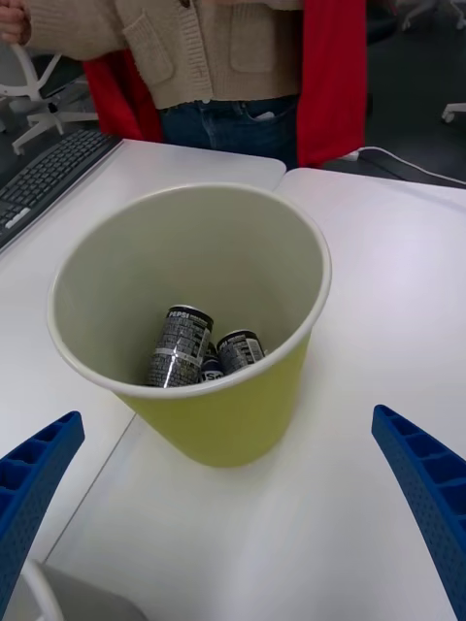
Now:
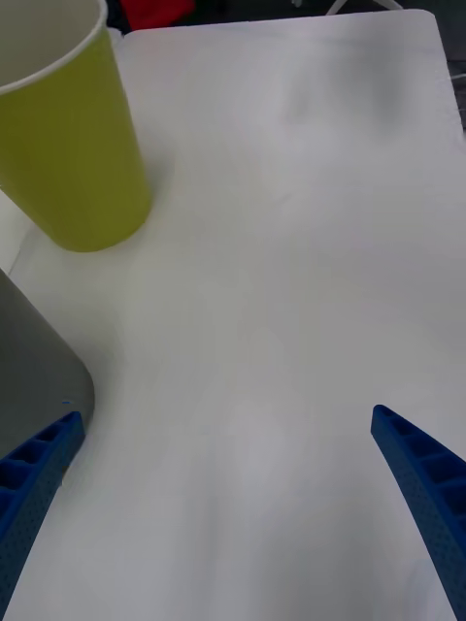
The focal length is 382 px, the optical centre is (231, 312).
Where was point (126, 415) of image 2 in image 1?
out of view
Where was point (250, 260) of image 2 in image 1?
[415, 565]
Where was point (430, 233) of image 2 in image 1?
out of view
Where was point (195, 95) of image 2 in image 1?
[360, 270]
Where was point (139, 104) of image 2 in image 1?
hidden
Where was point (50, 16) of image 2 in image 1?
[242, 219]
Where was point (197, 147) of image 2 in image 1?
[356, 347]
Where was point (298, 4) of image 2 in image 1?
[448, 119]
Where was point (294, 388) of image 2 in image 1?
out of view
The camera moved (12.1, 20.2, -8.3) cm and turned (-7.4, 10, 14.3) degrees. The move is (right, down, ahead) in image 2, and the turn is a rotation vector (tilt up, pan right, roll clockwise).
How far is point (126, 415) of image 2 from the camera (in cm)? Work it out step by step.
Match in image 1: out of view, so can't triangulate
Estimated depth ≈ 39.6 cm
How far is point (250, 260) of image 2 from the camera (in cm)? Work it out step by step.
Match in image 1: (415, 565)
Lens distortion: small
Without the rotation = (415, 565) rotated by (7.4, -10, -14.3) degrees = (373, 447)
Disparity in y = 447 - 260 = 187 px
Pixels from centre = 447 - 312 = 135 px
Depth = (focal length · move down - pixels from centre · move ahead) / disparity = (382 · 20.2 - 135 · (-8.3)) / 187 = (7716.4 - (-1120.5)) / 187 = 8836.9 / 187 = 47.3 cm
